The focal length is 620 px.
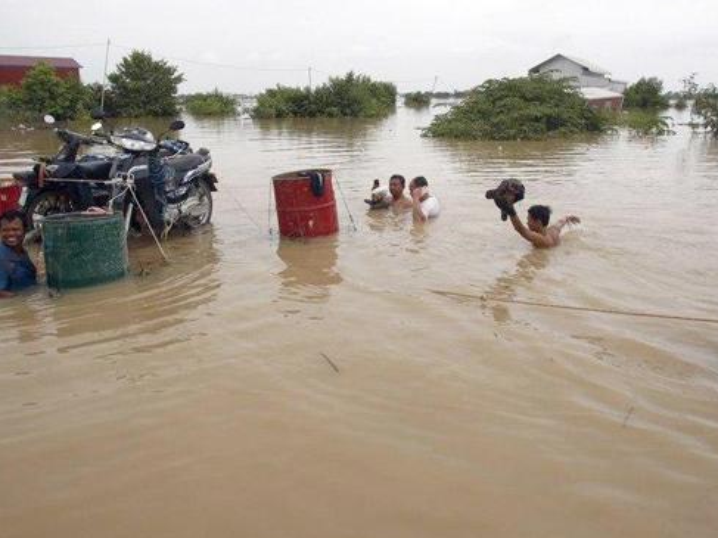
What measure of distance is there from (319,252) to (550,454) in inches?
167

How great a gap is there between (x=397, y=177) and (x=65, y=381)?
19.6ft

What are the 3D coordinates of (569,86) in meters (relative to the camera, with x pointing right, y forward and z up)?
(8.76, 24.77, 7.59)

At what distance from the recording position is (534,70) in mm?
49443

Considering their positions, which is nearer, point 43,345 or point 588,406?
point 588,406

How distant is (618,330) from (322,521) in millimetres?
2788

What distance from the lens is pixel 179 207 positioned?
7514mm

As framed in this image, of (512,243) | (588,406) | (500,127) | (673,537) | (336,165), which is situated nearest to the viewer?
(673,537)

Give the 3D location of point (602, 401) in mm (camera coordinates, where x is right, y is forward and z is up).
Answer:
(1336, 3339, -726)

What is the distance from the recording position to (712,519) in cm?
239

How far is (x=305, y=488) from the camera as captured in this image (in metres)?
2.71

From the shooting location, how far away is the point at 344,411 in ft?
10.9

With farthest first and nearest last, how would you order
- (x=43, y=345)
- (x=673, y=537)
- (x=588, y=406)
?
(x=43, y=345) → (x=588, y=406) → (x=673, y=537)

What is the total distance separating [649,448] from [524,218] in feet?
20.5

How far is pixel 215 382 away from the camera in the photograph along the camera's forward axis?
12.1ft

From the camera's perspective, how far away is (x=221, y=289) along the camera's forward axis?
5.50 m

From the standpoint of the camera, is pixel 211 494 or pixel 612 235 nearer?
pixel 211 494

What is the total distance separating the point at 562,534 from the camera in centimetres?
236

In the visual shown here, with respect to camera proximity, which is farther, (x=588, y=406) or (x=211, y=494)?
(x=588, y=406)

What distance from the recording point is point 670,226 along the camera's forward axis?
791 centimetres

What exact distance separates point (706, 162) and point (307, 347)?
49.5 feet

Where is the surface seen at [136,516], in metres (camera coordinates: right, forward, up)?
(-0.86, 2.56, -0.96)

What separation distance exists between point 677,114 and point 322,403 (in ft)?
180
